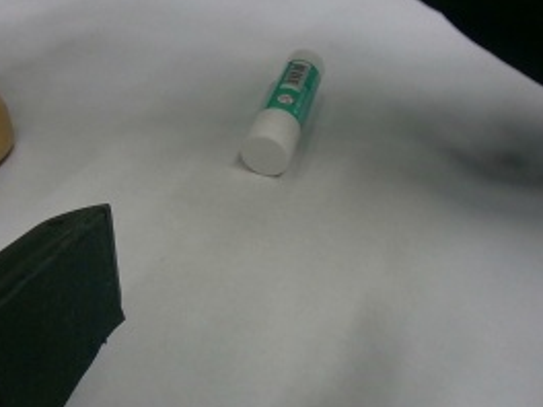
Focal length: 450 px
Operator: Set the gripper width for the glue stick at 274,134: how wide is it? Use cm. Leave out the unit.
Robot: 2.2
Operator: what depth is the glue stick at 274,134 at
Use cm. Leave out the unit.
Robot: 22.1
